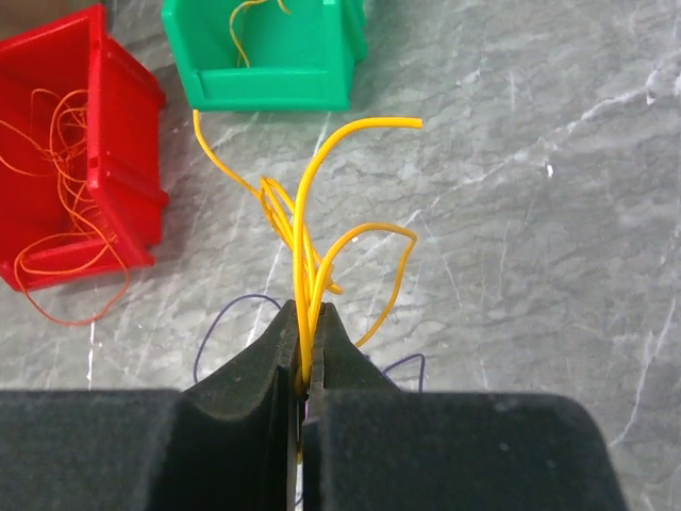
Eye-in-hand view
Q: I'd like the distance from the camera to point (x=450, y=484).
A: 3.0 centimeters
Q: Between point (x=432, y=226) and point (x=106, y=296), which is further from where the shot was taken?
A: point (x=106, y=296)
Q: How far is point (x=432, y=226) to point (x=158, y=268)?
A: 20.6 centimeters
Q: Could you estimate how far point (x=518, y=232) is from the camera?
A: 28.7 centimeters
Q: How far does point (x=158, y=268) lie from the point of view of this shot?
A: 34.7 centimeters
Q: how far point (x=662, y=23) from point (x=450, y=484)
A: 36.4 centimeters
Q: Could you work out the distance between point (x=371, y=152) and point (x=518, y=232)?
A: 11.1 centimeters
Q: i need the depth for point (x=662, y=23)
A: 29.2 centimeters
